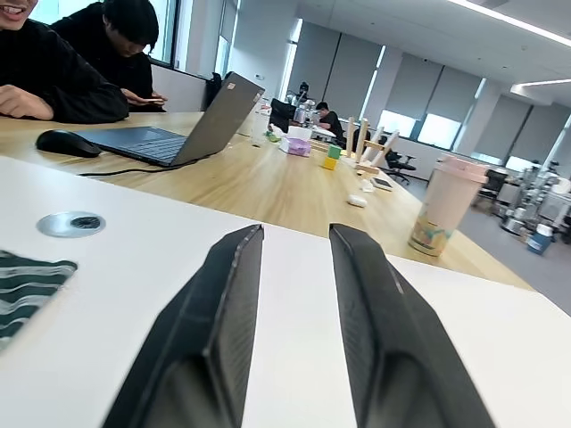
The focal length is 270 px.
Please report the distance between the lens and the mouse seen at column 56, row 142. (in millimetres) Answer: The depth is 492 millimetres.
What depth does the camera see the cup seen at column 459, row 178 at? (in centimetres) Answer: It's 43.8 centimetres away.
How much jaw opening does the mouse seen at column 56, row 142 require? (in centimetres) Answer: Around 4.3 centimetres across.
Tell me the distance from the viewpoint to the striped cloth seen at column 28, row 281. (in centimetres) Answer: It's roughly 20.7 centimetres from the lens.
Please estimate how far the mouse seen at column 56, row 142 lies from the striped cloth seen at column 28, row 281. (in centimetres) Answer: Approximately 41.2 centimetres.
